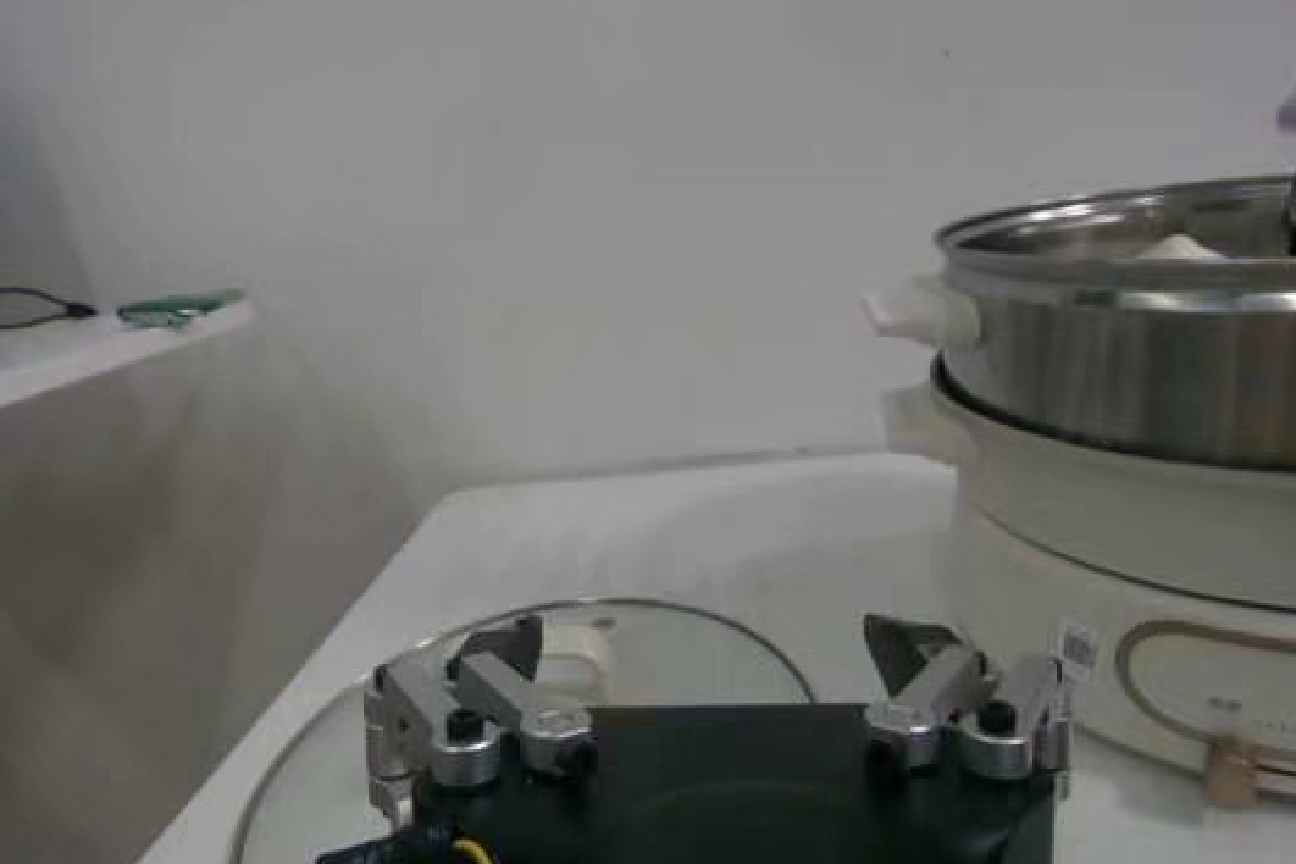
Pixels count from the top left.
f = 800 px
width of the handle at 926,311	0.052m
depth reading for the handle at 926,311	0.368m
